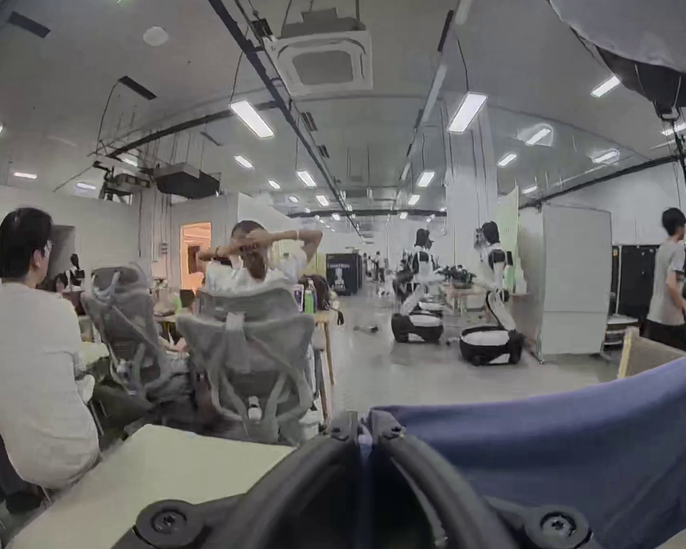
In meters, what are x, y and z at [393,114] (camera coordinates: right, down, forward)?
(1.175, -3.941, 5.892)

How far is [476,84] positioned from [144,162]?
8163 millimetres

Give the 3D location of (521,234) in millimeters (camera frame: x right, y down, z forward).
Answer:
(2366, -586, 3098)

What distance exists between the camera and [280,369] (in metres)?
1.005

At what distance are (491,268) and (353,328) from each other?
2486mm

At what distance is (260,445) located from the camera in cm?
78.3

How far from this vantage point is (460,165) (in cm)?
535.9

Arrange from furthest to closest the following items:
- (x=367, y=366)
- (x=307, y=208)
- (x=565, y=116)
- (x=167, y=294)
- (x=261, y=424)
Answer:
(x=307, y=208) → (x=565, y=116) → (x=367, y=366) → (x=167, y=294) → (x=261, y=424)

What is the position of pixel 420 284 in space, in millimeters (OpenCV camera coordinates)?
(1029, 125, 3505)

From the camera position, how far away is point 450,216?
556.9 cm

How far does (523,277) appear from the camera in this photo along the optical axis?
9.791 ft

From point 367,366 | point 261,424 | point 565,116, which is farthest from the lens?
point 565,116

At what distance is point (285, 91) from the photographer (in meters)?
3.729

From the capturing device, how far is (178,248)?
6575mm

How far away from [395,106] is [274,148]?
3.185 metres

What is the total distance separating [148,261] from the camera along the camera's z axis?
19.942ft

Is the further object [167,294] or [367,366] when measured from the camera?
[367,366]

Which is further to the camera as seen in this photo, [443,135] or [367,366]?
[443,135]

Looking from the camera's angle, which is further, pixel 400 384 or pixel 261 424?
pixel 400 384

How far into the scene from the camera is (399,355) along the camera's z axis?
306.7 cm

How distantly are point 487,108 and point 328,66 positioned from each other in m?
4.847

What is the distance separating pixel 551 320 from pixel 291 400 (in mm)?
2861

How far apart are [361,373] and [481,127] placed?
229.08 inches
